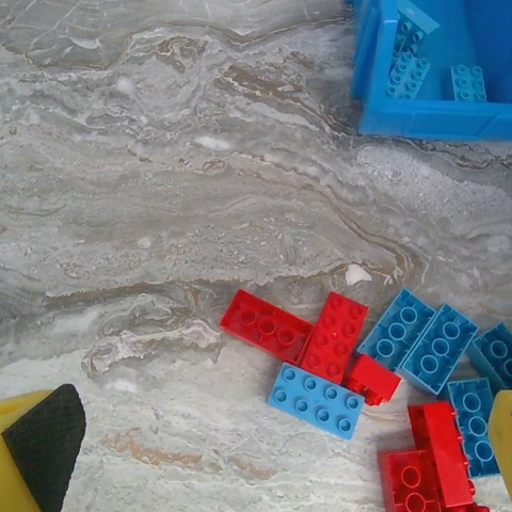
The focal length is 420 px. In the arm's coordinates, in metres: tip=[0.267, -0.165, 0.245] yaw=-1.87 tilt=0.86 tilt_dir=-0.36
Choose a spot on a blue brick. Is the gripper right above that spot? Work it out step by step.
Blue brick: at (305, 395)
Where the gripper would land: (261, 430)
Error right in the picture ≈ 0.031 m
Error up in the picture ≈ 0.023 m
Picture right, in the arm's axes = (cos(yaw), sin(yaw)) = (cos(-1.87), sin(-1.87)) = (-0.295, -0.956)
Picture up, in the arm's axes = (-sin(yaw), cos(yaw)) = (0.956, -0.295)
Move = error right × picture right + error up × picture up = 0.031 × (-0.295, -0.956) + 0.023 × (0.956, -0.295) = (0.013, -0.036) m
New position = tip + move = (0.267, -0.165) + (0.013, -0.036) = (0.280, -0.201) m
Distance to move = √(0.013² + (-0.036)²) = 0.038 m
Lined up (within 0.02 m)? 0.038 ≥ 0.02, so no
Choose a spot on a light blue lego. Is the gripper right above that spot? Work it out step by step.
Light blue lego: at (497, 354)
Where the gripper would land: (261, 430)
Error right in the picture ≈ 0.179 m
Error up in the picture ≈ 0.053 m
Picture right, in the arm's axes = (cos(yaw), sin(yaw)) = (cos(-1.87), sin(-1.87)) = (-0.295, -0.956)
Picture up, in the arm's axes = (-sin(yaw), cos(yaw)) = (0.956, -0.295)
Move = error right × picture right + error up × picture up = 0.179 × (-0.295, -0.956) + 0.053 × (0.956, -0.295) = (-0.002, -0.187) m
New position = tip + move = (0.267, -0.165) + (-0.002, -0.187) = (0.265, -0.352) m
Distance to move = √((-0.002)² + (-0.187)²) = 0.187 m
Lined up (within 0.02 m)? 0.187 ≥ 0.02, so no
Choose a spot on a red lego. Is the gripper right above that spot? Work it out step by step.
Red lego: at (369, 379)
Where the gripper would land: (261, 430)
Error right in the picture ≈ 0.074 m
Error up in the picture ≈ 0.033 m
Picture right, in the arm's axes = (cos(yaw), sin(yaw)) = (cos(-1.87), sin(-1.87)) = (-0.295, -0.956)
Picture up, in the arm's axes = (-sin(yaw), cos(yaw)) = (0.956, -0.295)
Move = error right × picture right + error up × picture up = 0.074 × (-0.295, -0.956) + 0.033 × (0.956, -0.295) = (0.010, -0.080) m
New position = tip + move = (0.267, -0.165) + (0.010, -0.080) = (0.277, -0.245) m
Distance to move = √(0.010² + (-0.080)²) = 0.081 m
Lined up (within 0.02 m)? 0.081 ≥ 0.02, so no
